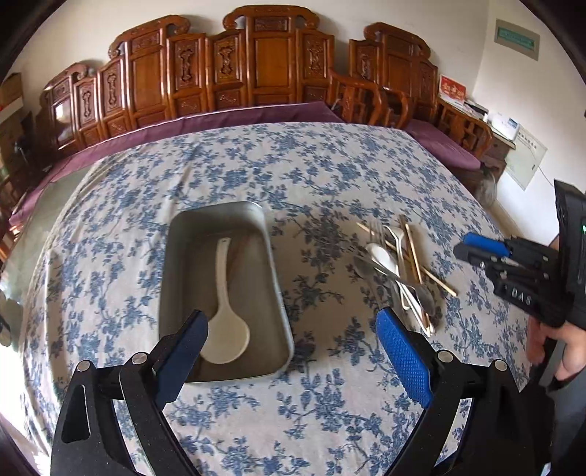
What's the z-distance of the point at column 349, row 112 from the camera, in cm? 88.0 centimeters
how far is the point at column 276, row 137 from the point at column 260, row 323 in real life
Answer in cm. 46.2 centimeters
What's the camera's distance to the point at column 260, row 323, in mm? 239 millimeters
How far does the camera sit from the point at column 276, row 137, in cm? 52.2 centimeters
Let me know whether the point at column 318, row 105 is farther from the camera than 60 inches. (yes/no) no
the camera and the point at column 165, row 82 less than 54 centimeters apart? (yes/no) no
